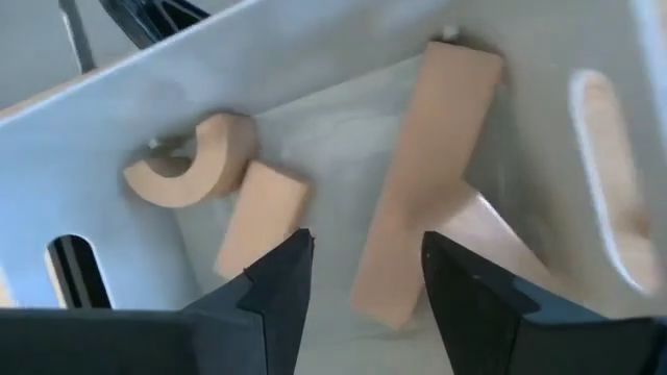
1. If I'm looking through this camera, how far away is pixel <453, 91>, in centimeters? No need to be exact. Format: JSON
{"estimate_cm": 13}
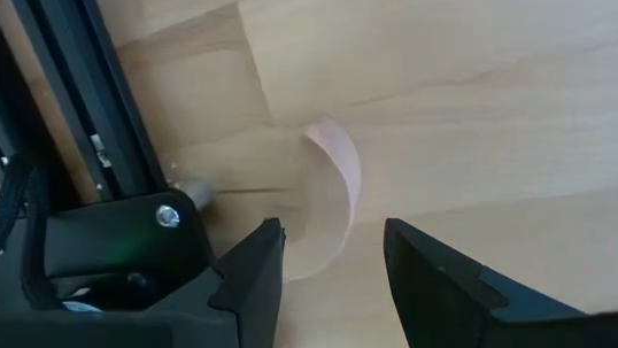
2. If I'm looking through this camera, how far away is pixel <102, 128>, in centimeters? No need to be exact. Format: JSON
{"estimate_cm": 14}
